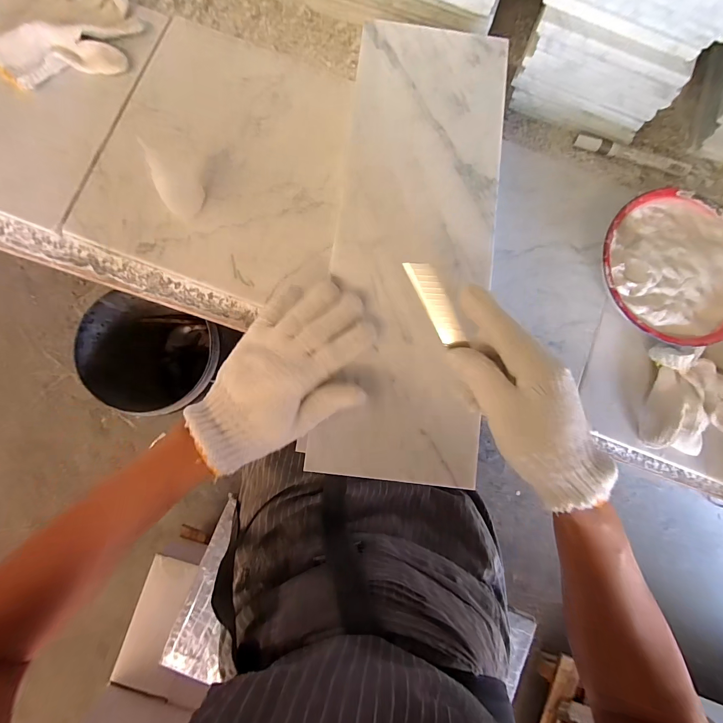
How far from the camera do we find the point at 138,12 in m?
0.412

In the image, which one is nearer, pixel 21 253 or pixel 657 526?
pixel 21 253

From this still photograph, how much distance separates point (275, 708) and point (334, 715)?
0.112 feet

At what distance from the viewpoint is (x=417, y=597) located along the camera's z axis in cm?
32.1

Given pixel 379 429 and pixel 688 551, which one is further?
pixel 688 551

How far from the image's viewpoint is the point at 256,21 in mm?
432

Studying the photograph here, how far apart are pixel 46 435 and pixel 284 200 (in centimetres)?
139.2

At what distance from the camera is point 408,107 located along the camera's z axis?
331 mm

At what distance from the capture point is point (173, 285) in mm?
386

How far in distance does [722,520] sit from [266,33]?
1716mm

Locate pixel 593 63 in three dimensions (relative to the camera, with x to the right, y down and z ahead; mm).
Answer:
(239, -307, 340)

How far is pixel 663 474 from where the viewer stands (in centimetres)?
38.3

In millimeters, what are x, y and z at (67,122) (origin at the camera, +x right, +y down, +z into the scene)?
(-351, -286, 403)

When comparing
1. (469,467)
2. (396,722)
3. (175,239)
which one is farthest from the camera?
(175,239)

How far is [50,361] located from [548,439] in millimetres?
1563

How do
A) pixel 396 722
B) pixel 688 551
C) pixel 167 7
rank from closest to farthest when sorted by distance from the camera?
pixel 396 722 → pixel 167 7 → pixel 688 551

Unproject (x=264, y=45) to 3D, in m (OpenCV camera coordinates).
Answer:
(-0.122, -0.402, 0.426)

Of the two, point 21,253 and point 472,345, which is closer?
point 472,345

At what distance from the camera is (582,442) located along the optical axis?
20.8 cm

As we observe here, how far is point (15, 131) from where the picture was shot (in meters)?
0.399

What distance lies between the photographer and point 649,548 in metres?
1.239

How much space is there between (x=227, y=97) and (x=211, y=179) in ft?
0.360

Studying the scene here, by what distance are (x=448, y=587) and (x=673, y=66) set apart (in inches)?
22.52
